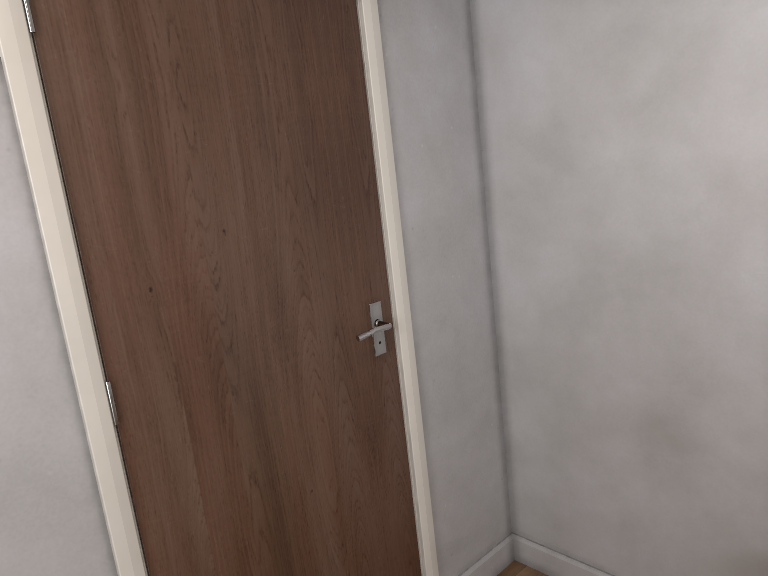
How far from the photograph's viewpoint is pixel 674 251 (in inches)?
63.66

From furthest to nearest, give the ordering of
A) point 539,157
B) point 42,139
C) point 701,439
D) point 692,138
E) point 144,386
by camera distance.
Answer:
point 539,157, point 701,439, point 692,138, point 144,386, point 42,139

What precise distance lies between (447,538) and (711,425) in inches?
34.17

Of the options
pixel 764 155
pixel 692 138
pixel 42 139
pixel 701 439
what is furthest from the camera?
pixel 701 439

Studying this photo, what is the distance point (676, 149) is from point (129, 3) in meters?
1.28

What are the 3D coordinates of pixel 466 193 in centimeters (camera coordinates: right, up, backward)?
(25.6, 29.3, -194.8)

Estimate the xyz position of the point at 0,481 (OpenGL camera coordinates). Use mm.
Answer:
(-684, -345, -1121)

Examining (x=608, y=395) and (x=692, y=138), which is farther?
(x=608, y=395)

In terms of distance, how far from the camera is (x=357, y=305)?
1.68m

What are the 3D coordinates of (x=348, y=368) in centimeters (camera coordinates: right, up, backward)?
(-9.4, -21.4, -167.0)

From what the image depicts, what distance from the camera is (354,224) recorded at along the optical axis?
1648 mm

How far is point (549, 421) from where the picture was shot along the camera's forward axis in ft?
6.65

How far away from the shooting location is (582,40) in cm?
166.8

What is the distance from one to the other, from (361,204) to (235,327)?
0.48 metres

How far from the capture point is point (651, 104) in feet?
5.17

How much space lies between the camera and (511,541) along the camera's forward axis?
7.336ft

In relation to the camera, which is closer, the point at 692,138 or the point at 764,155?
the point at 764,155

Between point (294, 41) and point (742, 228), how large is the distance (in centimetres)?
114.8

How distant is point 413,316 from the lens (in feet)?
5.99

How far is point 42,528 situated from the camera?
1175 mm

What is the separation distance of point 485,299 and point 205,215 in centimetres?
101.8

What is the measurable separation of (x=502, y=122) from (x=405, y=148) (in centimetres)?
35.4

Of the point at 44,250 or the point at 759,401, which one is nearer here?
the point at 44,250
